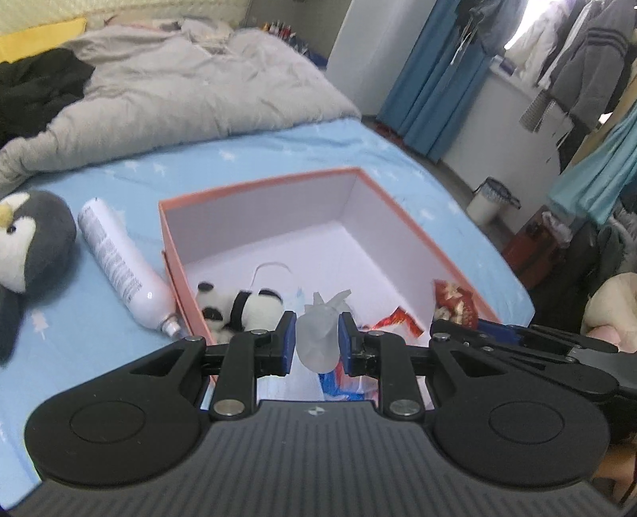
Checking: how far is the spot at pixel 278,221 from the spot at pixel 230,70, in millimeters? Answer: around 587 millimeters
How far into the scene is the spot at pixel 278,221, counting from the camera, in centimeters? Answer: around 44.5 centimeters
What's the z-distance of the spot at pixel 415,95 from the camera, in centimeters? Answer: around 199.5 centimeters
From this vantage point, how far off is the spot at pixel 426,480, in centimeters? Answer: around 3.7 centimeters
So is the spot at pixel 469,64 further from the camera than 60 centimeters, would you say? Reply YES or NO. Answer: YES
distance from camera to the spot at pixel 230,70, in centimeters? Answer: around 72.5 centimeters
